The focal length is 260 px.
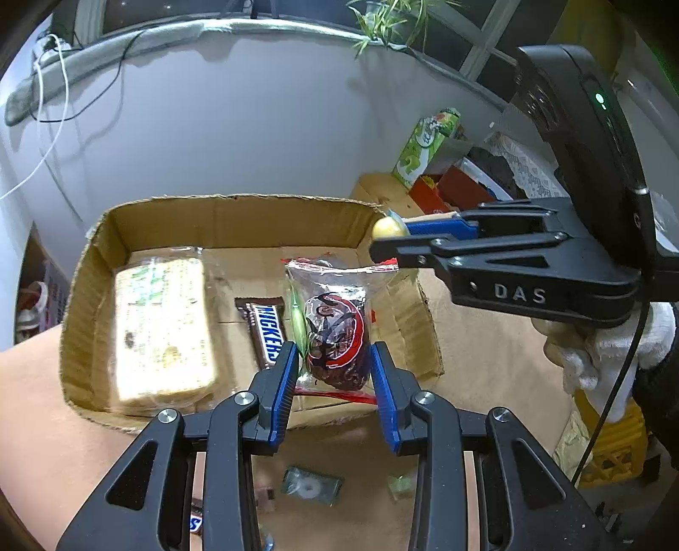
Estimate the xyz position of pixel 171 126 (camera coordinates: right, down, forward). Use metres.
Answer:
(-0.323, -0.309, 0.374)

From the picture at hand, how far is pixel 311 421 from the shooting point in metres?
0.129

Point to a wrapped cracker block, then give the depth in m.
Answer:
(164, 331), 0.145 m

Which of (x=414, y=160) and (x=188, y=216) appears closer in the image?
(x=188, y=216)

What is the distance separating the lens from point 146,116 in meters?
0.322

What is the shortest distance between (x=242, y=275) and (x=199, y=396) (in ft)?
0.386

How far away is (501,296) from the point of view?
0.079m

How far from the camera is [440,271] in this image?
10.7 cm

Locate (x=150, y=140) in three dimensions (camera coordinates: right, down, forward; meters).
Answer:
(-0.370, -0.285, 0.367)

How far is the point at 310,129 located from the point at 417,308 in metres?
0.555

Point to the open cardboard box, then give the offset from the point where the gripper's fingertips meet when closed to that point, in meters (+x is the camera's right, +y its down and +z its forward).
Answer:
(238, 216), offset (-0.083, -0.091, 0.079)

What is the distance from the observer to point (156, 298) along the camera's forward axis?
6.04 inches

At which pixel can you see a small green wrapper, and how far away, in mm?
(401, 485), 165 mm

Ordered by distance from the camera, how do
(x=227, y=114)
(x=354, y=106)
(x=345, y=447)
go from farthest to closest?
1. (x=354, y=106)
2. (x=227, y=114)
3. (x=345, y=447)

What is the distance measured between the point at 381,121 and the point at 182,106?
0.524 metres

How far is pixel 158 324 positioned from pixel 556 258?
217 millimetres

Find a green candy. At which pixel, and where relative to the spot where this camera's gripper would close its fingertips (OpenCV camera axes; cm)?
(312, 488), offset (-1.6, 11.8, 1.8)

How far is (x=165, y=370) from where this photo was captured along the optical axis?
0.439 ft

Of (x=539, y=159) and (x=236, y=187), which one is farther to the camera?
(x=539, y=159)

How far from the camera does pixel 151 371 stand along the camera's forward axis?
0.425 feet

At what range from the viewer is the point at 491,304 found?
0.274 ft
